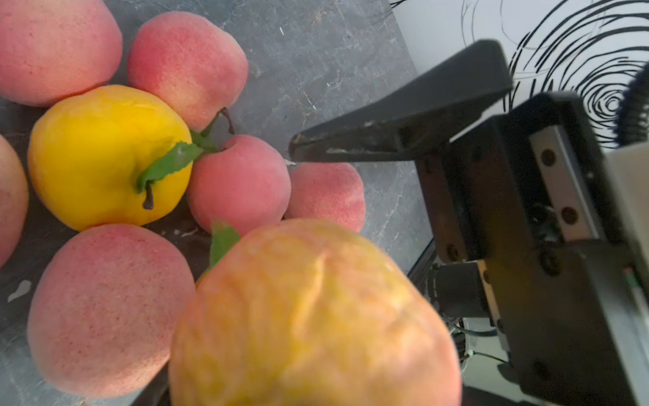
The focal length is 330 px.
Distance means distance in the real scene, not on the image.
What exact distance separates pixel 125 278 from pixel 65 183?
51mm

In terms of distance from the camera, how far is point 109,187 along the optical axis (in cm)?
15.2

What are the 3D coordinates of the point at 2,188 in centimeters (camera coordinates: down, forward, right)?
(-0.6, 12.5, -13.1)

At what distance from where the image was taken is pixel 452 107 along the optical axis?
11.5 cm

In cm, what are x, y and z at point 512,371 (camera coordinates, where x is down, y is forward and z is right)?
(6.4, 14.7, 7.6)

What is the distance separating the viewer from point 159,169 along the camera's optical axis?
6.10 inches

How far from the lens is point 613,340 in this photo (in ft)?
0.337

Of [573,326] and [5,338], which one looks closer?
[573,326]

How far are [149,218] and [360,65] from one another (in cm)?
39.0

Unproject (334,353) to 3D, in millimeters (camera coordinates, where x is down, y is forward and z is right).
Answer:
(28, 70, 2)

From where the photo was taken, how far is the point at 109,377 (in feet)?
0.458

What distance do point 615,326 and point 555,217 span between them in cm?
3.6

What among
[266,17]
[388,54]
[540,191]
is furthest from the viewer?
[388,54]

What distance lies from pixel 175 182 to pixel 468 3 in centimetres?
63.3

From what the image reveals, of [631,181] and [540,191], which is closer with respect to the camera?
[631,181]

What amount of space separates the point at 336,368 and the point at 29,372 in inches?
7.46

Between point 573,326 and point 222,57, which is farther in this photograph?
point 222,57

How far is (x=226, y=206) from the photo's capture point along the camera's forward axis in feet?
0.683

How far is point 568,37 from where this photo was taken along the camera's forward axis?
0.541 m

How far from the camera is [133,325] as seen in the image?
0.465ft

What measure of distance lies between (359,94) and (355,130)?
0.371 metres

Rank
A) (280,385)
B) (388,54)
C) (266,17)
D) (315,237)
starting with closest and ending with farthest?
1. (280,385)
2. (315,237)
3. (266,17)
4. (388,54)

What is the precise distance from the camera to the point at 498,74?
0.367ft
